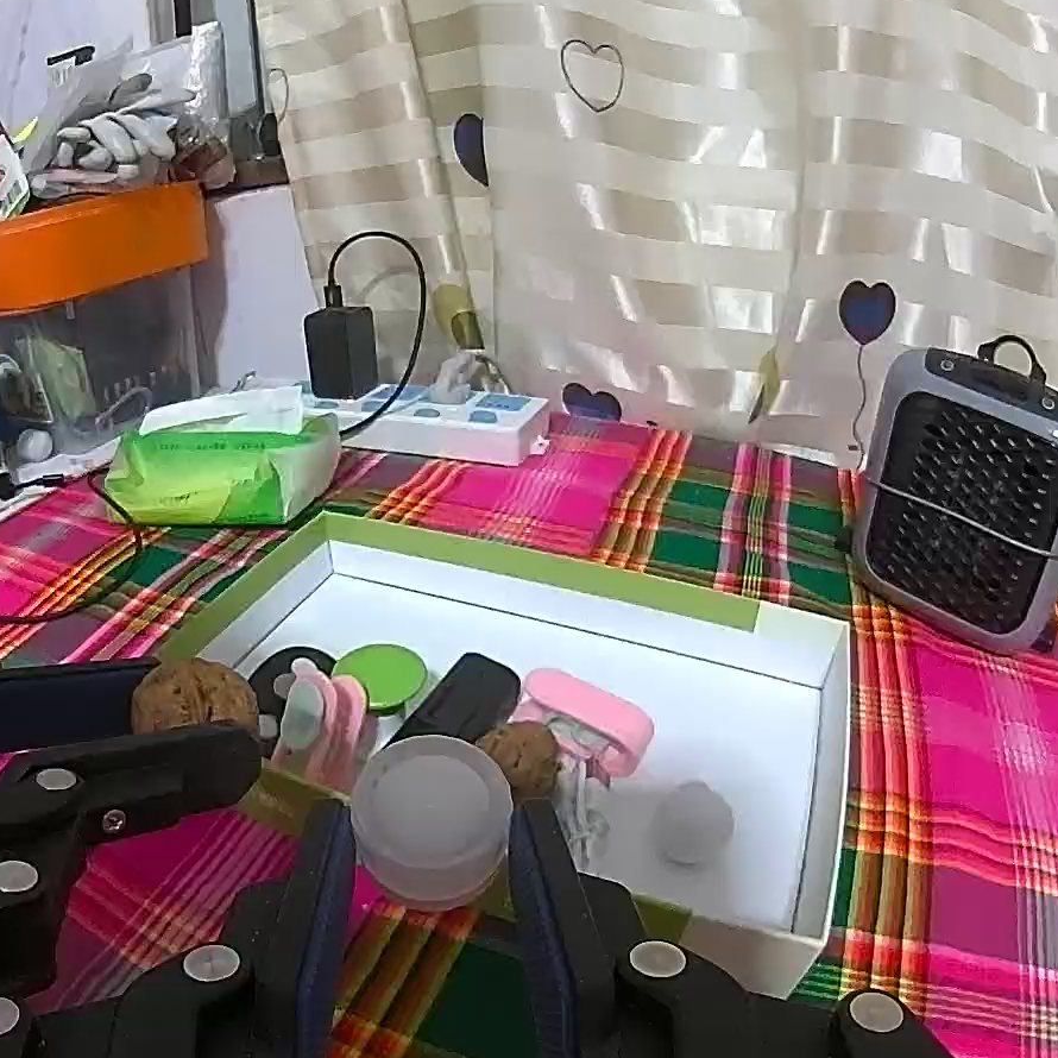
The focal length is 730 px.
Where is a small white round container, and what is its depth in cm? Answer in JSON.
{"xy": [430, 808], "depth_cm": 12.0}
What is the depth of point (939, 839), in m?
0.206
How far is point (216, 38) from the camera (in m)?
0.475
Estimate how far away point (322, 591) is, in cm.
35.1
